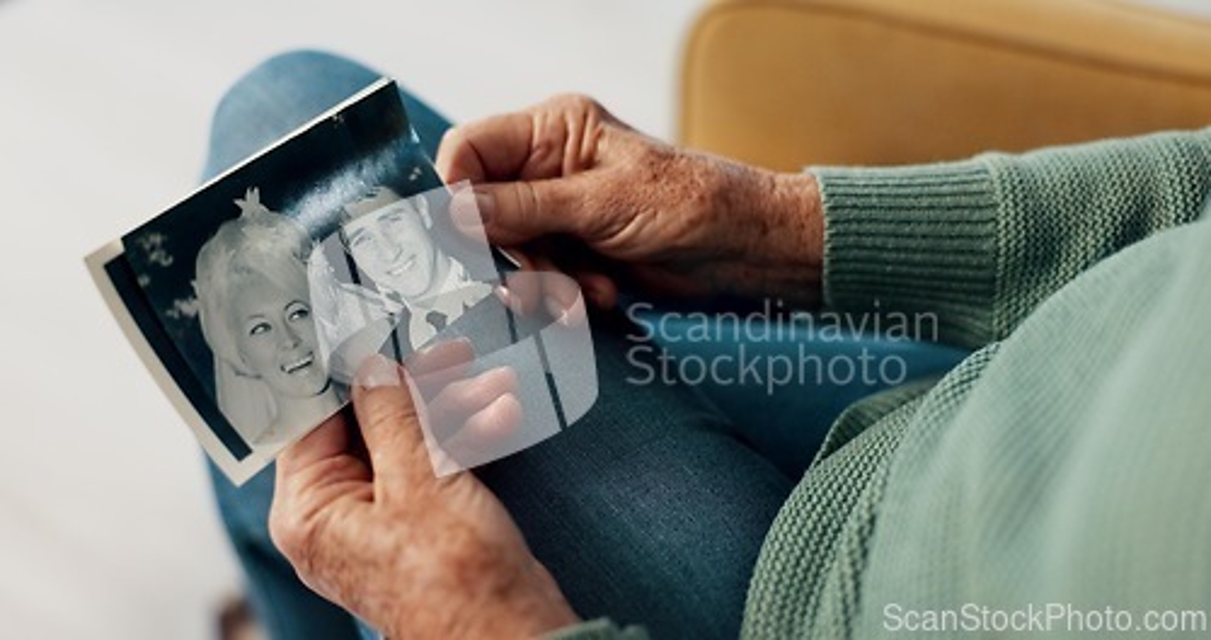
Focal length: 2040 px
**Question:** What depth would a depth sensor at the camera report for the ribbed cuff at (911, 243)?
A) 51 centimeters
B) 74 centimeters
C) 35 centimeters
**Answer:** B

